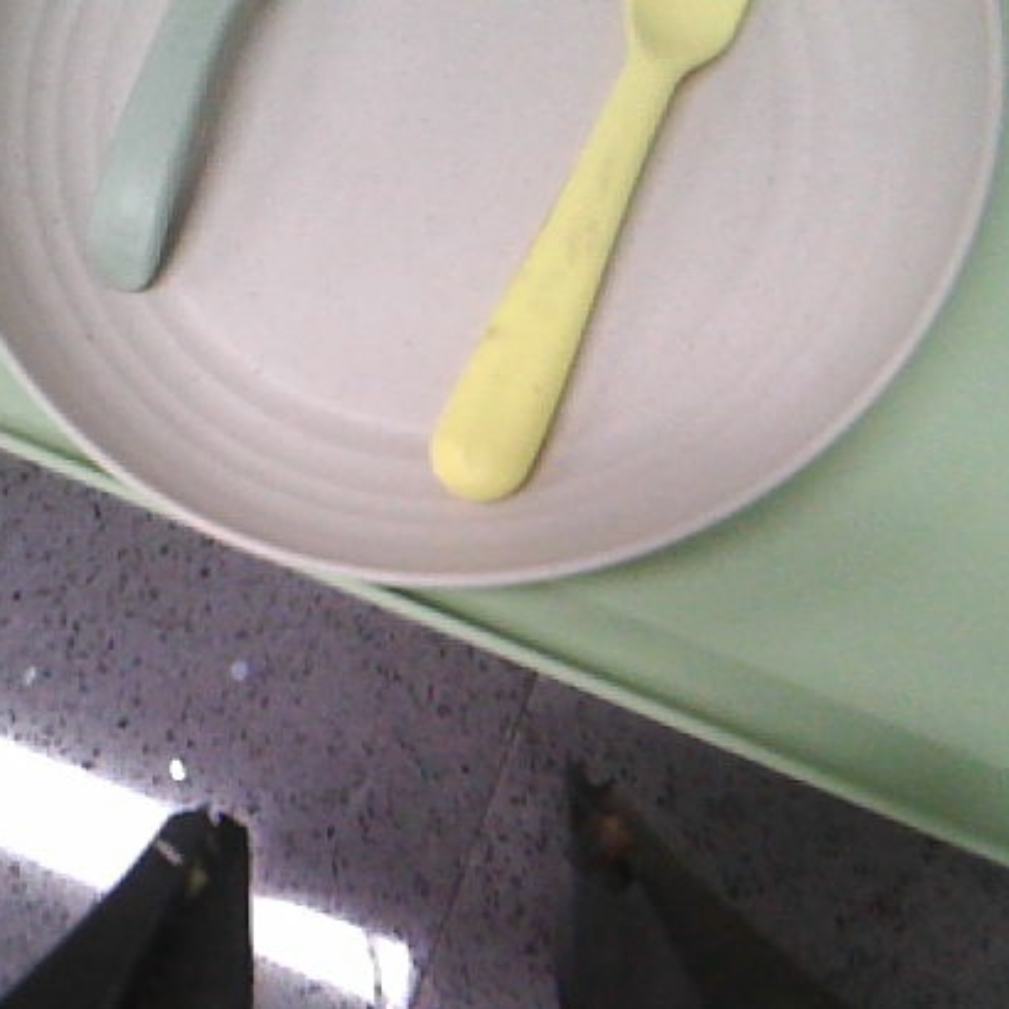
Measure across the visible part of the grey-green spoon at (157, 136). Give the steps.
Actual size ≈ 1.9 cm
Edges: (117, 123), (201, 151)
Size in pixels = √((201 - 117)² + (151 - 123)²) = 89 px
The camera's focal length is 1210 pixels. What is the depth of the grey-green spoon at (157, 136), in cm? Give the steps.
Distance from the camera = focal length × actual size / size in pixels = 1210 × 1.9 / 89 = 25.8 cm
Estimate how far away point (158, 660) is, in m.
0.271
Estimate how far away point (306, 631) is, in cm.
27.0
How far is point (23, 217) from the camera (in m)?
0.272
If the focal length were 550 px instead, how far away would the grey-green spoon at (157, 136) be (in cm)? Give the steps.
Distance from the camera = focal length × actual size / size in pixels = 550 × 1.9 / 89 = 11.7 cm
